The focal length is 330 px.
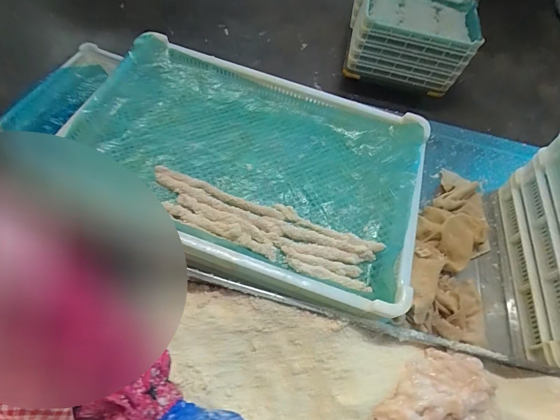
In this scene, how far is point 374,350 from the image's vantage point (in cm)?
47.2

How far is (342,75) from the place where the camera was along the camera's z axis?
1.963m

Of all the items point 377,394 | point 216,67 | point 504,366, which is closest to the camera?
point 377,394

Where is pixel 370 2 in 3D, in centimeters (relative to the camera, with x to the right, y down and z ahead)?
(46.8, -107.5, 175.1)

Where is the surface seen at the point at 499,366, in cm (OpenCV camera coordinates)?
(31.9, 22.8, 49.7)

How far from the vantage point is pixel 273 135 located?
643mm

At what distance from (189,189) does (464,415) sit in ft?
1.596

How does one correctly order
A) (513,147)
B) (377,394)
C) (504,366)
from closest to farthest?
(377,394), (504,366), (513,147)

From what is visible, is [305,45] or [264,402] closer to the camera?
[264,402]

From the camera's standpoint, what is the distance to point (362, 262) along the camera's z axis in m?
0.527

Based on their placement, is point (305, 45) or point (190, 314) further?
point (305, 45)

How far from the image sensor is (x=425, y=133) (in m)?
0.613

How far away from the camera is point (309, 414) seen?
17.17 inches

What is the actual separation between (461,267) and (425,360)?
0.213 m

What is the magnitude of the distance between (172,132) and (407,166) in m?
0.433

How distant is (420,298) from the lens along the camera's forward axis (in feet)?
1.724

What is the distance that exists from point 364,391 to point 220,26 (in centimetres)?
270.4

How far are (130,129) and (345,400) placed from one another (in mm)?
553

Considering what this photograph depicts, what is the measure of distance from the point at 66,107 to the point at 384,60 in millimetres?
1524

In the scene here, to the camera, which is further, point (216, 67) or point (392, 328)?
point (216, 67)

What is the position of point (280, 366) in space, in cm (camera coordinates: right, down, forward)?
(0.0, 21.6, 46.2)

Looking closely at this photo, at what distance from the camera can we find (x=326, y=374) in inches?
17.79

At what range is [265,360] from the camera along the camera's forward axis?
46.6cm
